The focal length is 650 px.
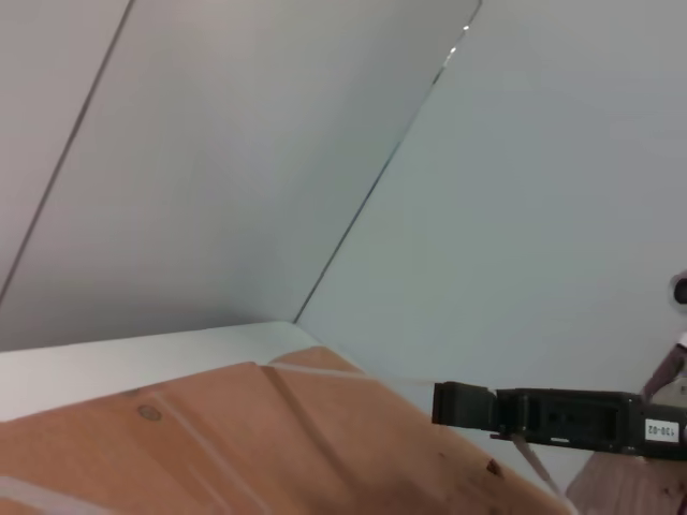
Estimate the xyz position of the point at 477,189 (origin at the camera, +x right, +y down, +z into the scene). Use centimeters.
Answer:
(16.5, -8.3, 76.8)

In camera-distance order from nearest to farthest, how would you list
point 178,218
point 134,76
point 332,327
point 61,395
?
point 61,395, point 134,76, point 178,218, point 332,327

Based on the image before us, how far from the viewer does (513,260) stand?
74.8 centimetres

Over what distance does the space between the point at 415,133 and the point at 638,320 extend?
1.082ft

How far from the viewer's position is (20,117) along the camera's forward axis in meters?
0.59

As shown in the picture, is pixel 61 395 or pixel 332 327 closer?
pixel 61 395

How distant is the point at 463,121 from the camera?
774 millimetres

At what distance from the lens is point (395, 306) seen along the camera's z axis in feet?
2.71

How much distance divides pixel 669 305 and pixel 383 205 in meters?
0.34

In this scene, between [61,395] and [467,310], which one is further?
[467,310]

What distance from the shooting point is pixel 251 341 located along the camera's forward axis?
0.80 m

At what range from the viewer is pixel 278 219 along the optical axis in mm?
801

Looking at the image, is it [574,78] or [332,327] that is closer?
[574,78]

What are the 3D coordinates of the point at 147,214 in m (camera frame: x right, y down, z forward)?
(-0.203, -0.050, 0.706)

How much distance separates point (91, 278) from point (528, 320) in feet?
1.59

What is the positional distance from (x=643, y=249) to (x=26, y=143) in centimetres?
61.0

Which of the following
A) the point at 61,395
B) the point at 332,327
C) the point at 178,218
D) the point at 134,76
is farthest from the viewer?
the point at 332,327

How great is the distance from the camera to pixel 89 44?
58.7cm

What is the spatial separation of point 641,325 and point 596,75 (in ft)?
0.87

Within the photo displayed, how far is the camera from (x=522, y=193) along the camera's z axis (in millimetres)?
741

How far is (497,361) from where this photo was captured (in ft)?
2.49

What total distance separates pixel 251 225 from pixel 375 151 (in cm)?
18.1

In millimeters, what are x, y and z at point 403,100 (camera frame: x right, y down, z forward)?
(81, -195, 795)
